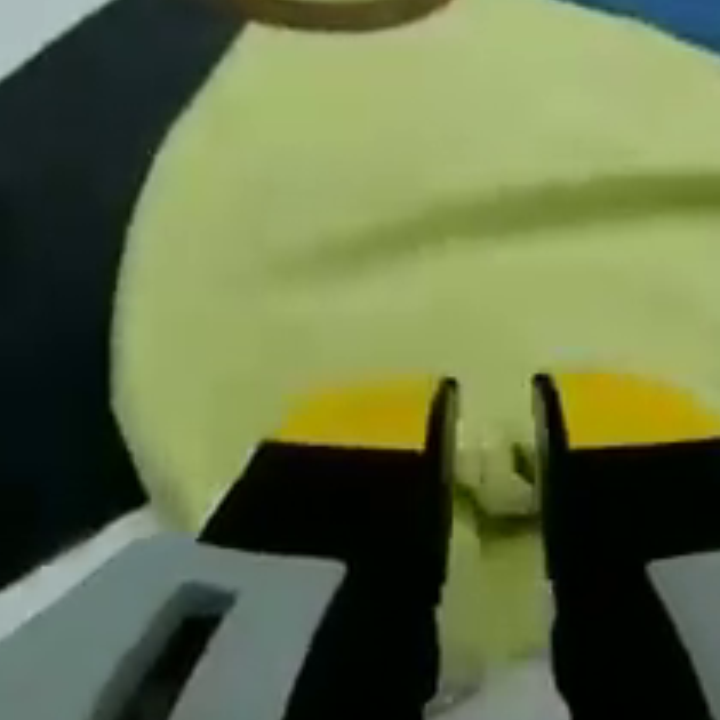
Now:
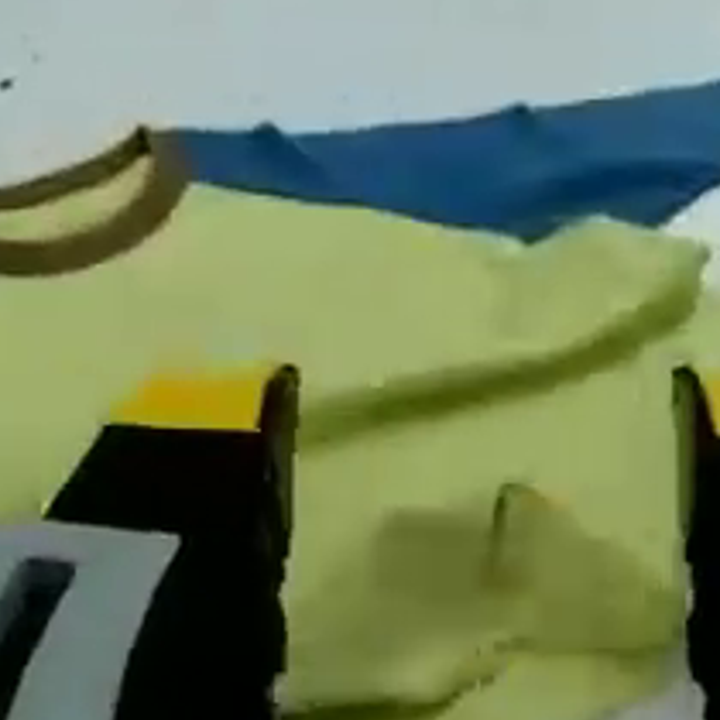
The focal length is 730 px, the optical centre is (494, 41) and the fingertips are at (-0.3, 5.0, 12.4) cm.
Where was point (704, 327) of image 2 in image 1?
out of view
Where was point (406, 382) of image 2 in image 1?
[663, 178]
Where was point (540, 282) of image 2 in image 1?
out of view
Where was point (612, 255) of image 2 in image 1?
out of view
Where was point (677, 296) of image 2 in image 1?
out of view
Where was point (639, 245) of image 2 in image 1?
out of view
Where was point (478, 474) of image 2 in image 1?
[719, 277]
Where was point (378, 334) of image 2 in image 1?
[640, 130]
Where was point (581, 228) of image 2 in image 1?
out of view
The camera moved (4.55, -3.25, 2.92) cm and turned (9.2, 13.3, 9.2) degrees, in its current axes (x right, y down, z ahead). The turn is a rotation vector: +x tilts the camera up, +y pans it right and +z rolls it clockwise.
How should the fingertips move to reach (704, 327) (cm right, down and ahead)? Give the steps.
Match in image 1: out of view, so can't triangulate
Estimated depth ≈ 29.6 cm
Right of the camera ≈ 9.3 cm
Down from the camera ≈ 12.7 cm
From the fingertips = (right, down, depth) - fingertips = (9.3, 12.7, 29.6) - (-0.3, 5.0, 12.4) = (9.6, 7.7, 17.2) cm
If I closed now, would that point be between the fingertips? no
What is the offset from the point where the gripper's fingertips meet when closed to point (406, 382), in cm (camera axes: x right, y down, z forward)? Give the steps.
Match in image 1: (663, 178)
Lens distortion: too large to triangulate
Estimated depth ≈ 23.0 cm
Right of the camera ≈ -3.0 cm
Down from the camera ≈ 11.7 cm
From the fingertips = (right, down, depth) - fingertips = (-3.0, 11.7, 23.0) - (-0.3, 5.0, 12.4) = (-2.7, 6.7, 10.6) cm
If I closed now, would that point be between the fingertips? no
